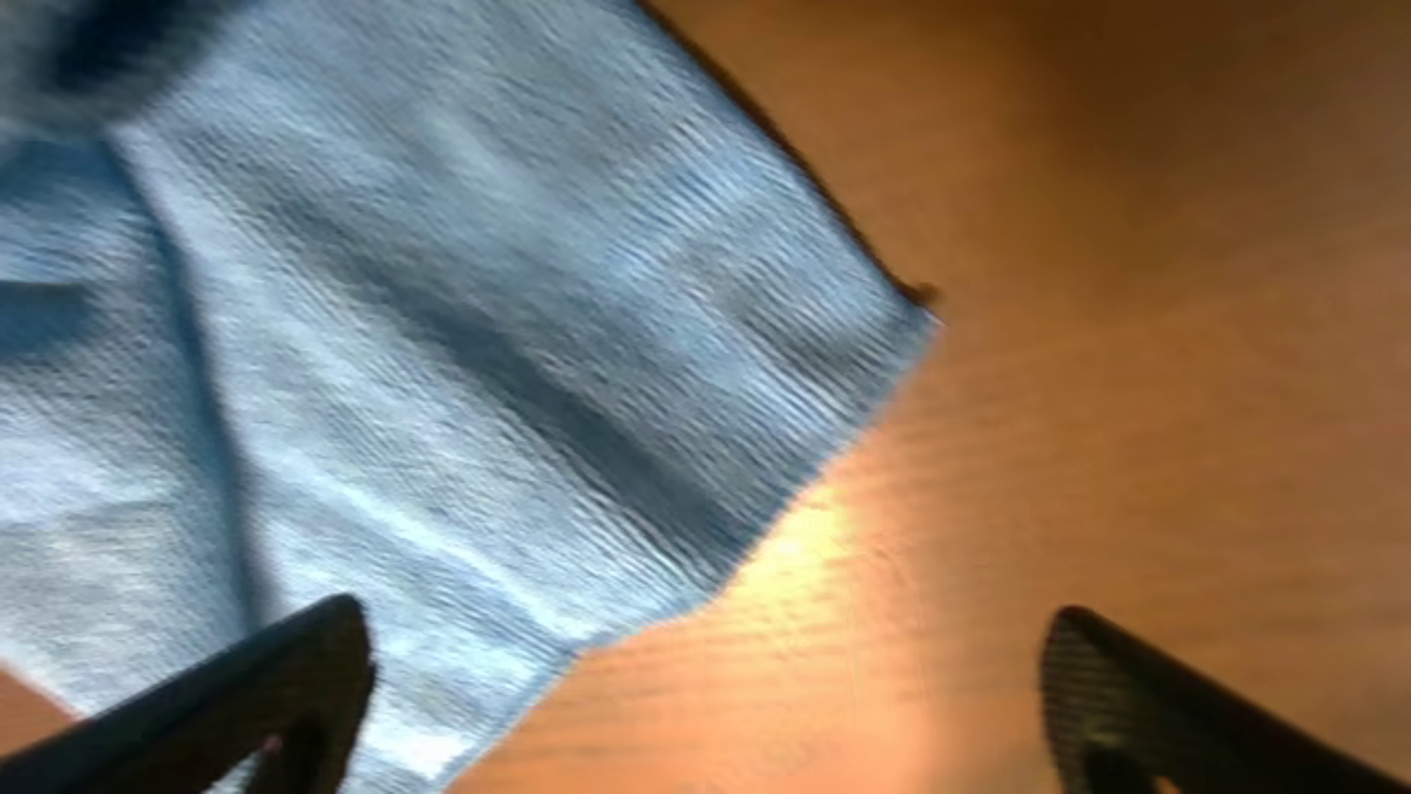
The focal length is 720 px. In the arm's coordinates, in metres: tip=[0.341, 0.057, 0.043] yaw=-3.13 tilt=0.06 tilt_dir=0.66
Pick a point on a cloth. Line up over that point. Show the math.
Cloth: pixel (457, 329)
Going straight down, the gripper lands at: (713, 441)
Gap right in the image ≈ -0.049 m
Gap up in the image ≈ 0.023 m
Image right, in the arm's axes = (cos(yaw), sin(yaw)) = (cos(-3.13), sin(-3.13)) = (-1.000, -0.012)
Image up, in the arm's axes = (-sin(yaw), cos(yaw)) = (0.012, -1.000)
Move = gap right · image right + gap up · image up = -0.049 · (-1.000, -0.012) + 0.023 · (0.012, -1.000) = (0.049, -0.022) m
Target = tip + move = (0.341, 0.057) + (0.049, -0.022) = (0.390, 0.035) m
Length of the move = √(0.049² + (-0.022)²) = 0.054 m
Lined up before the move (within 0.02 m)? 0.054 ≥ 0.02, so no
